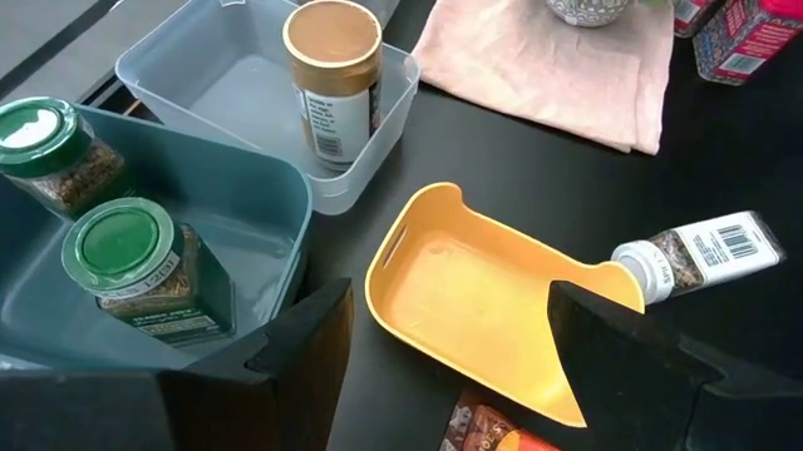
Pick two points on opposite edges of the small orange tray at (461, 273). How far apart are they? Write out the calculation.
Actual size ≈ 10.1 cm
Edges: (464, 372), (532, 238)
Size in the image = √((532 − 464)² + (372 − 238)²) = 150 px
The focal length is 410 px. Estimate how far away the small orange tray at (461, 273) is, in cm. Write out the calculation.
Distance from the camera = focal length × actual size / size in the image = 410 × 10.1 / 150 = 27.6 cm
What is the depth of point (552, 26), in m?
0.42
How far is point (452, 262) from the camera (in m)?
0.30
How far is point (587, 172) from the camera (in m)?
0.35
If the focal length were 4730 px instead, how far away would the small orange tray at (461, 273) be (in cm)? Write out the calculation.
Distance from the camera = focal length × actual size / size in the image = 4730 × 10.1 / 150 = 318.5 cm
